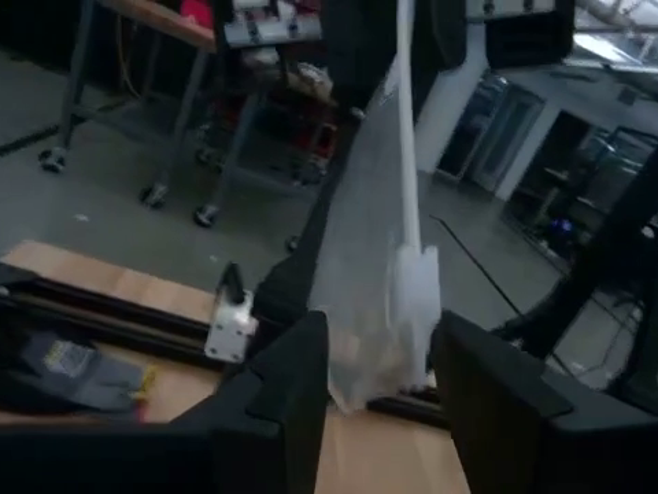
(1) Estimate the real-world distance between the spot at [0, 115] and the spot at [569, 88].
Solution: 508.3 cm
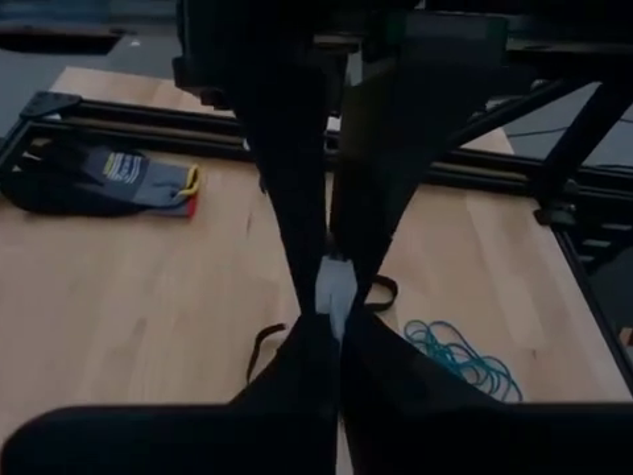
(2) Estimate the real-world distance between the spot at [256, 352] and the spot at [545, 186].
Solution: 48.5 cm
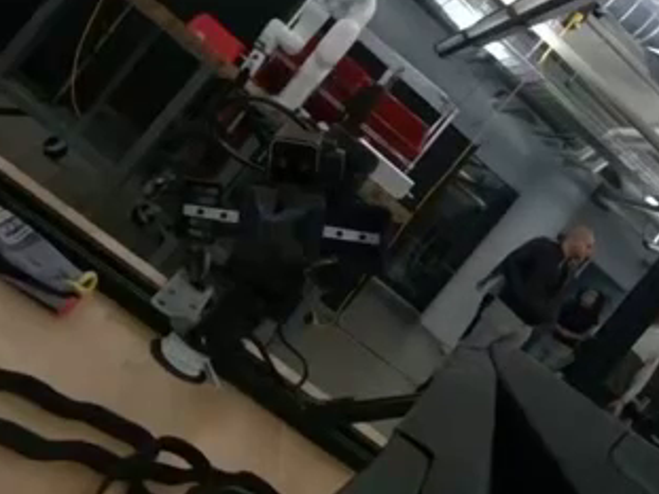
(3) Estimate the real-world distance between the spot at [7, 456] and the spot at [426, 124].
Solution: 437.0 cm
